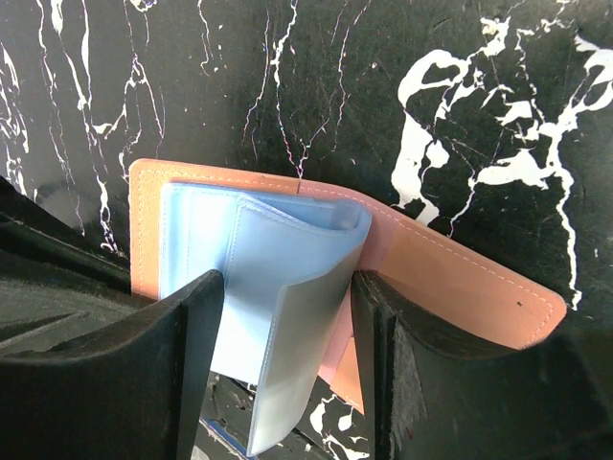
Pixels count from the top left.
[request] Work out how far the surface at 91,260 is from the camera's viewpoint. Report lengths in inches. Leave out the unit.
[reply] 5.8
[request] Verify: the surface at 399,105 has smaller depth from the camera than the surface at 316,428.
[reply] yep
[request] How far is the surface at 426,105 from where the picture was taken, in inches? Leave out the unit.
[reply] 4.7
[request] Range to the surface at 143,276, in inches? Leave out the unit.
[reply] 5.8
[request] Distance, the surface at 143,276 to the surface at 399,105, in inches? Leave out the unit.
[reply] 4.5
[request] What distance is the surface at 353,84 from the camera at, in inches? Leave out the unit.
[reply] 5.1
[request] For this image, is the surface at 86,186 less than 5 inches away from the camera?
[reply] nope
